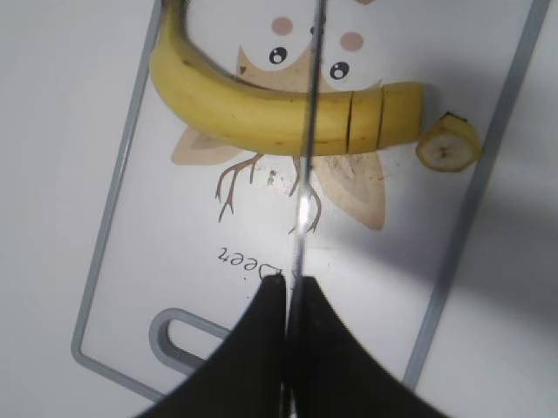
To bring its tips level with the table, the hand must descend 0.13 m.
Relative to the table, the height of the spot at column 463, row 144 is 0.02 m.
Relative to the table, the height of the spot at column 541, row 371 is 0.00 m.
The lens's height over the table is 0.25 m.
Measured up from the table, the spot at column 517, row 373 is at 0.00 m.
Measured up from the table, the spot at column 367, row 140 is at 0.03 m.
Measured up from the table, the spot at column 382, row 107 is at 0.03 m.
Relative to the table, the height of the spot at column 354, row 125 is 0.03 m.
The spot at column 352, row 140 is 0.03 m above the table.
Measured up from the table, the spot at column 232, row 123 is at 0.04 m.
